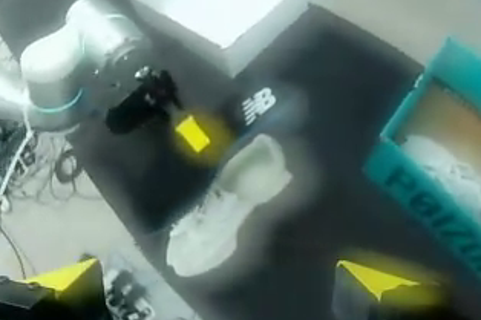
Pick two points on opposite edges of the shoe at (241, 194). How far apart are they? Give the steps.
Real size ~ 28.0 cm
Edges: (176, 273), (280, 148)
Size in the image = sqrt((280 - 176)**2 + (273 - 148)**2) = 163 px
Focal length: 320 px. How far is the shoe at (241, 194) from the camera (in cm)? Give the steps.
Depth = focal length * real size / size in the image = 320 * 28.0 / 163 = 55.0 cm
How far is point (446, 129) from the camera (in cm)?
55.9
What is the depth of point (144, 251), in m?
0.613
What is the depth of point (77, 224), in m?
1.523
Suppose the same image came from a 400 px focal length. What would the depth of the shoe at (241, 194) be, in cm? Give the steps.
Depth = focal length * real size / size in the image = 400 * 28.0 / 163 = 68.7 cm
